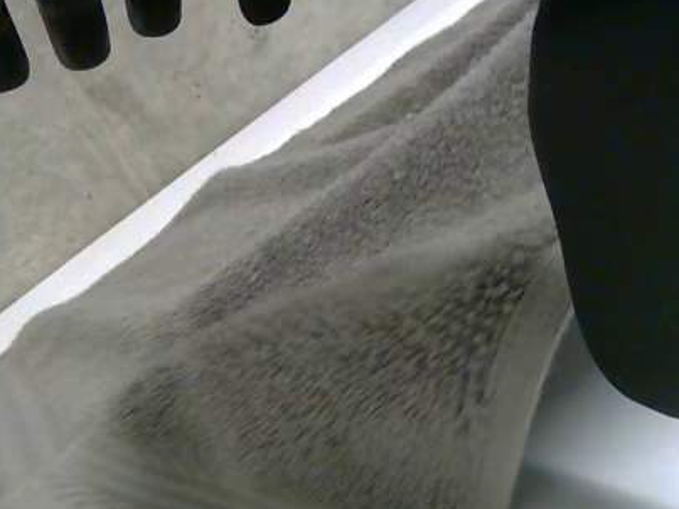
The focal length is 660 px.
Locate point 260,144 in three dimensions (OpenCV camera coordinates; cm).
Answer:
(-7.8, -10.7, 64.2)

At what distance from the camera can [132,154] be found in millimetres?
655

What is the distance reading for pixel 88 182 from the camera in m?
0.63

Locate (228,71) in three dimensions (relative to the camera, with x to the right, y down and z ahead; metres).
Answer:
(-0.121, -0.198, 0.713)

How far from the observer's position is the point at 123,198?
0.65 m

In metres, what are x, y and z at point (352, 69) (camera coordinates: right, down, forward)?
(0.013, -0.198, 0.717)

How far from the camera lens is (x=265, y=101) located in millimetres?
739

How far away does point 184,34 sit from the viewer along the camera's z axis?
681 mm

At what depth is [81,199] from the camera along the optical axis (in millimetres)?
628

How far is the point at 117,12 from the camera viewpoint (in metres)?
0.64

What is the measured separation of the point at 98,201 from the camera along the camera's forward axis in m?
0.64

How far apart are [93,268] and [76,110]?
166 mm

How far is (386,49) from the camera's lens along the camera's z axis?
720 millimetres
